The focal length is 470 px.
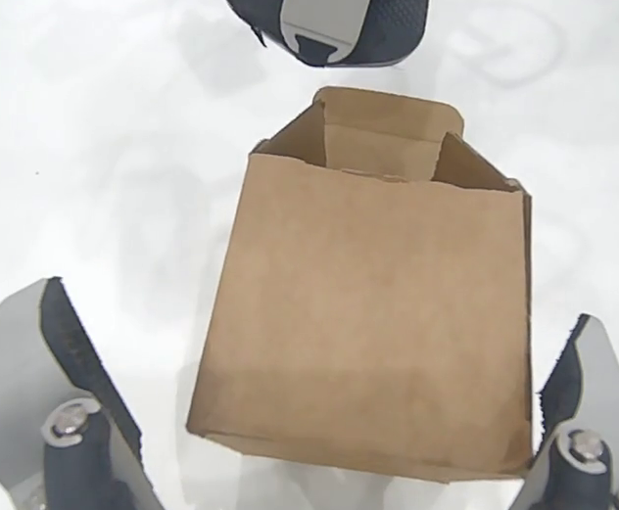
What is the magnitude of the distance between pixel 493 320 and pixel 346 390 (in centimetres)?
4.1

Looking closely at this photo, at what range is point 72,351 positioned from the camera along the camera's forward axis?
94 mm

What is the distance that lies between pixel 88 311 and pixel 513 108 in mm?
239

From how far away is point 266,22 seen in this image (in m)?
0.133

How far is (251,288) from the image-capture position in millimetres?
120

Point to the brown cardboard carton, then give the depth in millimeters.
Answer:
[371,280], 118 millimeters

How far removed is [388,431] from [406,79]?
0.217 m

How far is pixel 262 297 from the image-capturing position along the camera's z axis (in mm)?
118

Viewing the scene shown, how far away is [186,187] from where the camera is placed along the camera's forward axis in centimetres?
23.4

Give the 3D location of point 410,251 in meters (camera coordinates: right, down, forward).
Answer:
(0.026, -0.001, 0.121)

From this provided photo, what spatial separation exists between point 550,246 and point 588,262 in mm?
19

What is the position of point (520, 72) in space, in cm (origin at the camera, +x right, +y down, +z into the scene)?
(12.1, -10.5, 26.9)

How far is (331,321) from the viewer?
113 mm

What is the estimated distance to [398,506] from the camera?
0.550 feet

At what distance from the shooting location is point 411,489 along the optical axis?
0.170m

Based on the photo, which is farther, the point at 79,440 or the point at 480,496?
the point at 480,496

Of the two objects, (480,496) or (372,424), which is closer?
(372,424)

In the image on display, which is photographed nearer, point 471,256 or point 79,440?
point 79,440
